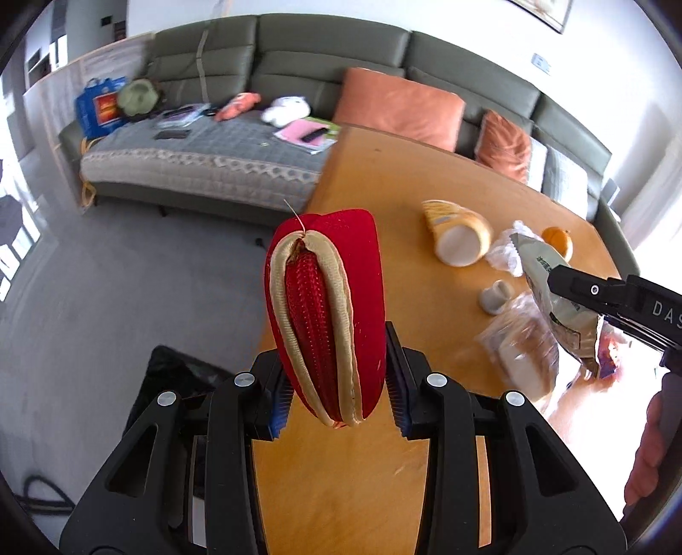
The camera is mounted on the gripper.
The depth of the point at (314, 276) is 71 mm.
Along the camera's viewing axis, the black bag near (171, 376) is 582 mm out.
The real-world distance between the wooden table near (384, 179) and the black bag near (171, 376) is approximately 721 mm.
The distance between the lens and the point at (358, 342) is 76 mm.
